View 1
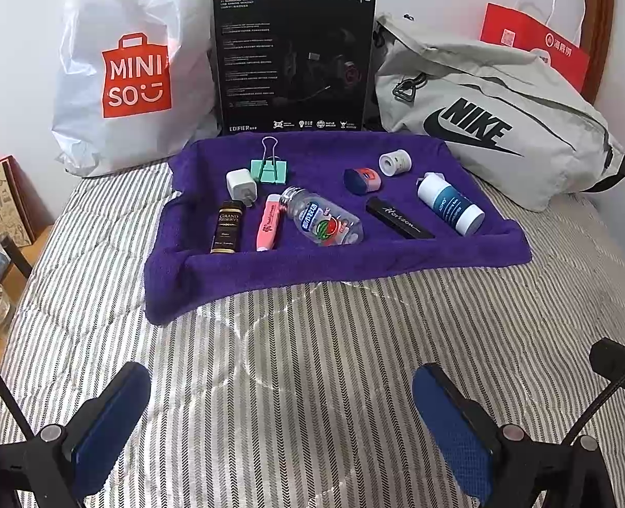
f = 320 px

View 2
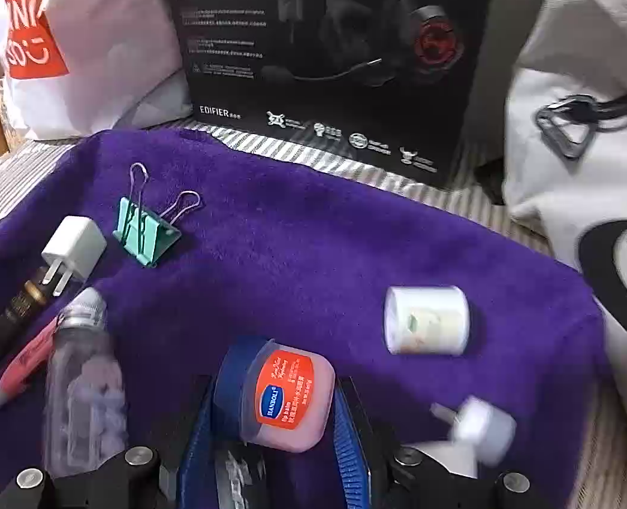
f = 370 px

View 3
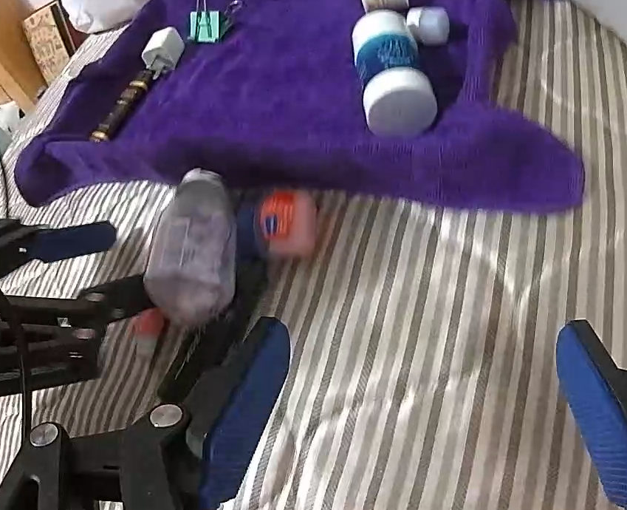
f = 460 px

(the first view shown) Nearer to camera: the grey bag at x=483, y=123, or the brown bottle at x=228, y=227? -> The brown bottle
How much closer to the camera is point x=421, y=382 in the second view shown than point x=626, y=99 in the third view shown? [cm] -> 4.1 cm
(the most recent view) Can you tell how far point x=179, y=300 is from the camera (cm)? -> About 19.7 cm
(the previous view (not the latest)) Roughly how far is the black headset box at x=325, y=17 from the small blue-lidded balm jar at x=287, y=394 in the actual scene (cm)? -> About 19.9 cm
